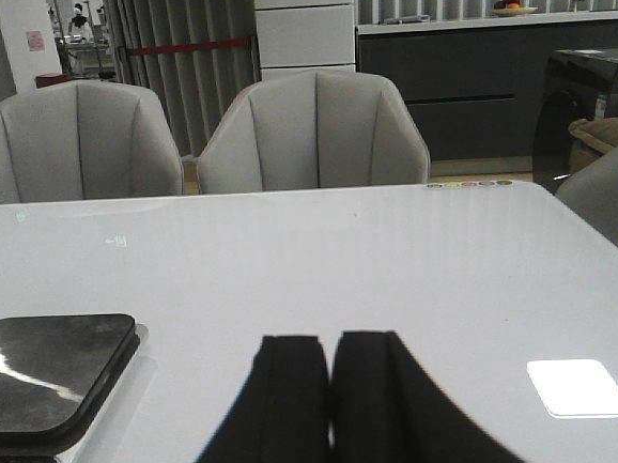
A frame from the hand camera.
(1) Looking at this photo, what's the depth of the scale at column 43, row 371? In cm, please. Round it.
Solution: The camera is 39 cm from the scale at column 43, row 371.
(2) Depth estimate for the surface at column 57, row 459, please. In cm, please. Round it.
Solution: Maybe 33 cm.
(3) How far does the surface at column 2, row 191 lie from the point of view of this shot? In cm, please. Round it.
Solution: Roughly 114 cm from the viewpoint.
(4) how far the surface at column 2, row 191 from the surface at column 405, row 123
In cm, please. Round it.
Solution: About 86 cm.
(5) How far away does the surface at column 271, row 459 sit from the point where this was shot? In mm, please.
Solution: Depth: 74 mm.
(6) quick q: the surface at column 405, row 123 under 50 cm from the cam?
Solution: No
